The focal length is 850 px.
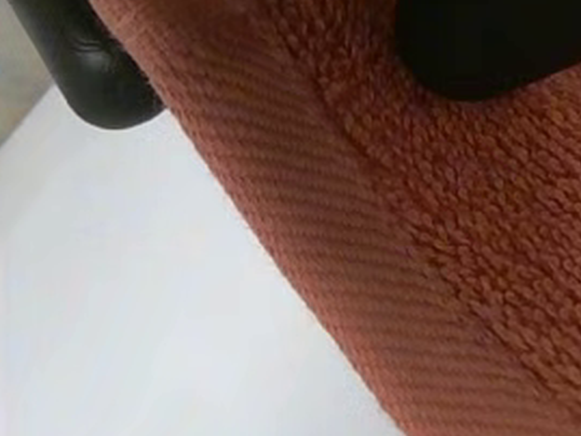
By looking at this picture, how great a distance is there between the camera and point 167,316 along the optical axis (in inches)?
12.53

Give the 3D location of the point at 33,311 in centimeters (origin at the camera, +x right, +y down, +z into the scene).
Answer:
(-12.3, 4.4, 42.5)

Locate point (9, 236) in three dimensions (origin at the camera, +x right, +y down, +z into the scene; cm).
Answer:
(-16.5, 1.0, 51.7)

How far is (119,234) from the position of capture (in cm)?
39.1

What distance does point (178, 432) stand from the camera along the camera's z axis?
0.28 meters

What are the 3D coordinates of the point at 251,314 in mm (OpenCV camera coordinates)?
(-12, 30, 275)

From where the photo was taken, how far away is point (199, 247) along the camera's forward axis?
325 mm

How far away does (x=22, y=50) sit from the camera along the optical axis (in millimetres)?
627

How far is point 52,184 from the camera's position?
507 millimetres

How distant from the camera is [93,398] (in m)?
0.33

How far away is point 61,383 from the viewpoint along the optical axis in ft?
1.18

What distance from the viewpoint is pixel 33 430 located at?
14.13 inches
